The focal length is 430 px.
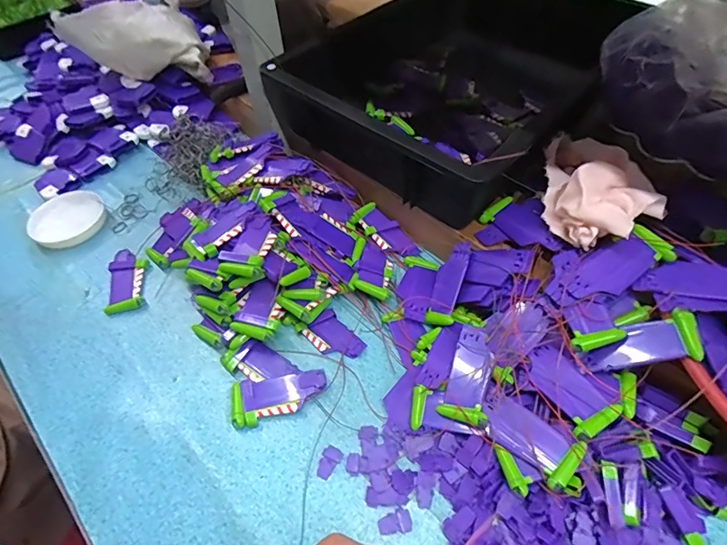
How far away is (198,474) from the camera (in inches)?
15.05

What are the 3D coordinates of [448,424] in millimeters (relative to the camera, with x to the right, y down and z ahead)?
(75, 134, 382)

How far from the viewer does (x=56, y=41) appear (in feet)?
2.69

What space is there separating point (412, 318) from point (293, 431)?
0.529 ft

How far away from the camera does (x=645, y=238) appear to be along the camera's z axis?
0.38m

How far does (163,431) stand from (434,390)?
25.5cm

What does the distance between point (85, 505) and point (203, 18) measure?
2.679 ft

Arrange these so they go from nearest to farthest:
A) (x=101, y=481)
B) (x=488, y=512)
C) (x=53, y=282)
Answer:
(x=488, y=512) < (x=101, y=481) < (x=53, y=282)

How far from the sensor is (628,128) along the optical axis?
1.504 ft

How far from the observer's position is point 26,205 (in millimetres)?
622

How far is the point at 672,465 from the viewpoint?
1.140ft

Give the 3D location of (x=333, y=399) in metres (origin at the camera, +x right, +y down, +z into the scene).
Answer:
(-0.028, 0.120, 0.411)

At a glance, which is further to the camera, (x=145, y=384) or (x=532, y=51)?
(x=532, y=51)

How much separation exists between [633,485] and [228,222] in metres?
0.45

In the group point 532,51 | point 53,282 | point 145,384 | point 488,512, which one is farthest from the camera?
point 532,51

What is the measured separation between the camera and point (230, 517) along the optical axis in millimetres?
360

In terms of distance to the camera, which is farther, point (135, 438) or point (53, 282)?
point (53, 282)

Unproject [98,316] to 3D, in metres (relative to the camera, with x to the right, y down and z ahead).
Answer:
(-0.297, 0.049, 0.486)

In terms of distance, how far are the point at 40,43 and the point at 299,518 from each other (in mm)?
982

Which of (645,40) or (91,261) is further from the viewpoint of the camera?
(91,261)

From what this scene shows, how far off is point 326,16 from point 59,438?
27.06 inches

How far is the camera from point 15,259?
1.783ft

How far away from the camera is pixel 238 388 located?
423 millimetres
